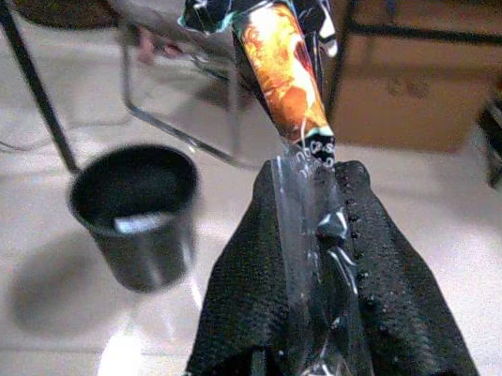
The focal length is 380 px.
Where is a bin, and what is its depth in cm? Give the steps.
Position in the image: (143, 207)
Edges: (109, 152), (188, 271)
Apparent size = √((188 - 109)² + (271 - 152)²) = 143 px
True size ≈ 31.6 cm
Depth = focal length · true size / apparent size = 380 · 31.6 / 143 = 84.0 cm
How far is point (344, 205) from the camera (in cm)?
7.6
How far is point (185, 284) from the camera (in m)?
0.86
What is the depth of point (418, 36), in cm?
85.0
